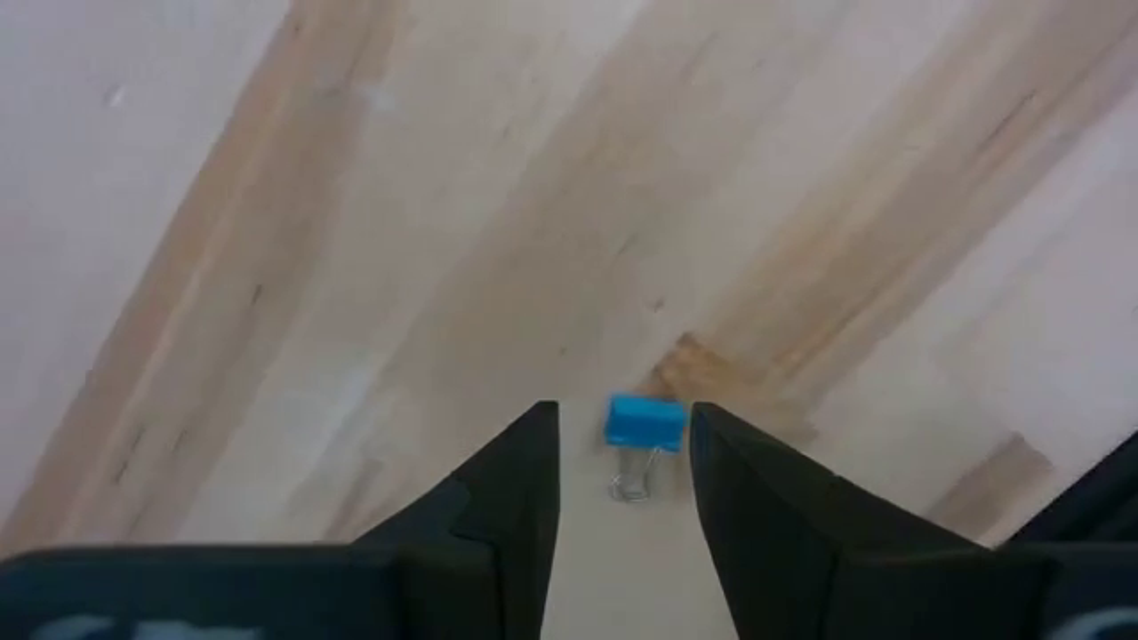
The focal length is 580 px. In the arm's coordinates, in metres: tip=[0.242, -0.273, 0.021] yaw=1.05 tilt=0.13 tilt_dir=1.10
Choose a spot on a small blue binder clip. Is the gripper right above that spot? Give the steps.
Small blue binder clip: at (644, 424)
Going straight down, the gripper lands at: (610, 386)
Gap right in the image ≈ 0.007 m
Gap up in the image ≈ -0.006 m
Image right, in the arm's axes = (cos(yaw), sin(yaw)) = (cos(1.05), sin(1.05)) = (0.498, 0.867)
Image up, in the arm's axes = (-sin(yaw), cos(yaw)) = (-0.867, 0.498)
Move = gap right × image right + gap up × image up = 0.007 × (0.498, 0.867) + (-0.006) × (-0.867, 0.498) = (0.009, 0.003) m
New position = tip + move = (0.242, -0.273) + (0.009, 0.003) = (0.251, -0.270) m
Distance to move = √(0.009² + 0.003²) = 0.009 m
Lined up (within 0.02 m)? 0.009 < 0.02, so yes
